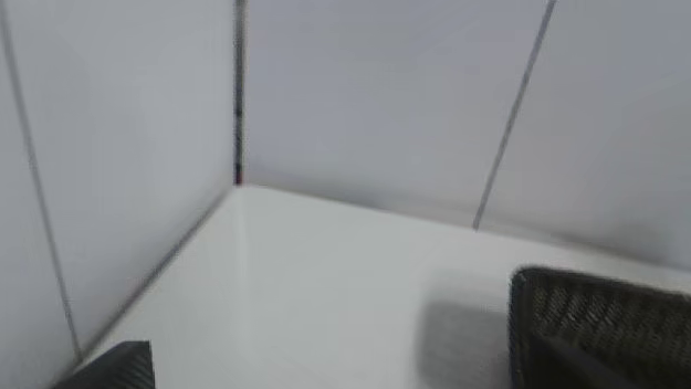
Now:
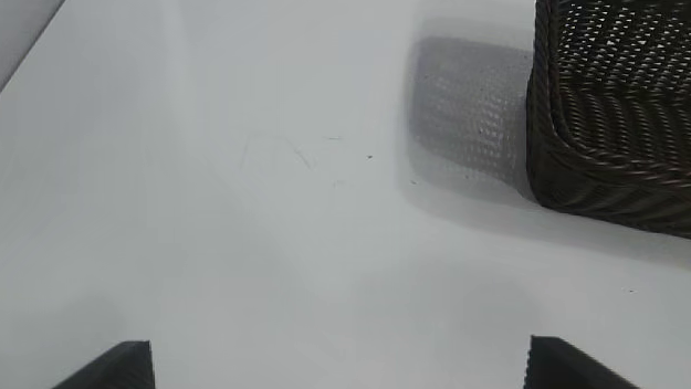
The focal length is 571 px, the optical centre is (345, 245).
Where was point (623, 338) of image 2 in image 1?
out of view
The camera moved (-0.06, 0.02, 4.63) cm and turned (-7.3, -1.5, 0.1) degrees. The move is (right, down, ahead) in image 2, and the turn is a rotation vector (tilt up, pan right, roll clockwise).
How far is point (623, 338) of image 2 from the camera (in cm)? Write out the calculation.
Match in image 1: out of view, so can't triangulate
Depth by eye ≈ 39.9 cm
